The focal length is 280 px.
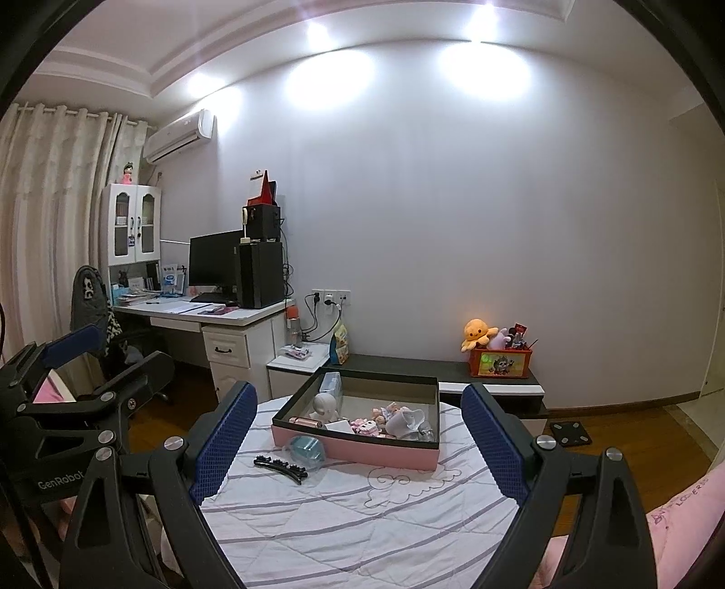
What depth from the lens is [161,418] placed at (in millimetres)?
1421

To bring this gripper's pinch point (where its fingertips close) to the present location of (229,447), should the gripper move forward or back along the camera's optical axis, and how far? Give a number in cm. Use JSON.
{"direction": "back", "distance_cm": 4.6}

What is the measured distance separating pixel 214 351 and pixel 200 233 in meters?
1.071

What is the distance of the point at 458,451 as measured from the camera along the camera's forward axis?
39.9 cm

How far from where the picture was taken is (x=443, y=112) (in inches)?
49.57

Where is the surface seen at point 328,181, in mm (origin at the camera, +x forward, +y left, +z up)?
(1514, 166, 755)

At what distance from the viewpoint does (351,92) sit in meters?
1.363

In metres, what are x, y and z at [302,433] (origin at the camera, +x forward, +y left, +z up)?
(0.410, 0.087, -0.196)

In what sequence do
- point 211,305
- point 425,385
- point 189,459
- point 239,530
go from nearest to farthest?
point 189,459
point 239,530
point 425,385
point 211,305

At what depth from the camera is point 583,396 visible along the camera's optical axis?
1.322m

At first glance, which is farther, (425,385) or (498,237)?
(498,237)

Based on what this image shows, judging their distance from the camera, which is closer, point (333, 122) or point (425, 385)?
point (425, 385)

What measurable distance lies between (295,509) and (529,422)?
1.239 m

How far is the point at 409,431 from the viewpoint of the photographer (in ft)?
1.319

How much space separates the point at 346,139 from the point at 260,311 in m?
1.107

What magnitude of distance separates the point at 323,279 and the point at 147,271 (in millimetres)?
1767

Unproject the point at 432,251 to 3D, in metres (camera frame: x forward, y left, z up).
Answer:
(1.443, -0.405, 0.317)

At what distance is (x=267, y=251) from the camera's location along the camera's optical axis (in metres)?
1.447

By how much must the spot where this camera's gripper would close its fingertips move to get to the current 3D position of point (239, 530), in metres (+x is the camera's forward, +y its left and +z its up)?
(0.112, 0.145, -0.233)

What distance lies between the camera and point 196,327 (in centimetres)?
130.6

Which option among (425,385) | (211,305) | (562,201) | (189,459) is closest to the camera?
(189,459)

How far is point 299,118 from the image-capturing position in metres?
1.481

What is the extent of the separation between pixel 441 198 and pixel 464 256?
33.4cm

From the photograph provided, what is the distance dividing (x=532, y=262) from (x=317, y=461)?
146.1cm

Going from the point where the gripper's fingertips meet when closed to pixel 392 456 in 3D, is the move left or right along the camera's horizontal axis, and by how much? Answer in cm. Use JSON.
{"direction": "right", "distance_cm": 5.1}

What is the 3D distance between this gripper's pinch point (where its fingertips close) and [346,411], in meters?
0.443
